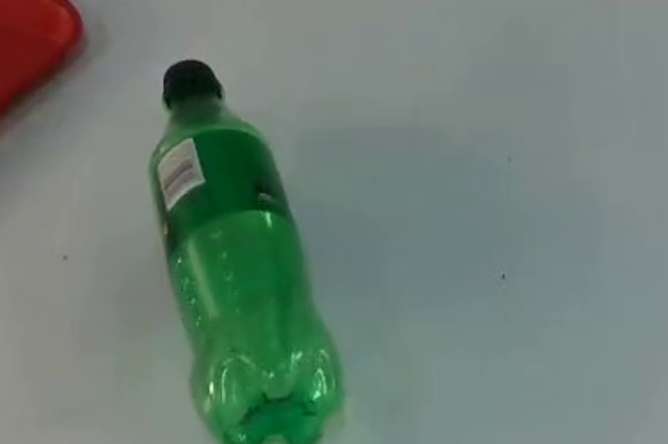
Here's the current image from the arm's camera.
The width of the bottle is six centimetres.
